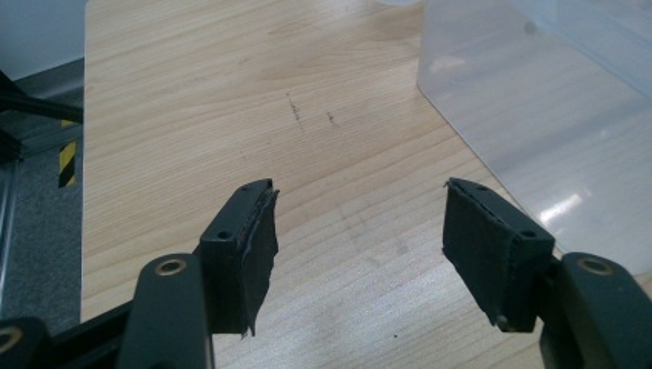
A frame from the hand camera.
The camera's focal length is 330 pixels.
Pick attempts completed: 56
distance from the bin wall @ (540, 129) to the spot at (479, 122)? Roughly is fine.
Around 4 centimetres.
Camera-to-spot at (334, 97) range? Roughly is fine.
Around 24 centimetres.
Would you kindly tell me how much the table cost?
Sorry, I can't tell its price from the photo.
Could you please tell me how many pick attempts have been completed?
56 pick attempts.
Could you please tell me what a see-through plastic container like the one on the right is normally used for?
It is normally used for storing or carrying things.
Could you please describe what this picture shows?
Two black gripper fingers are held open above a light wood-grain tabletop, with a clear plastic container on the right and a grey floor visible on the left.
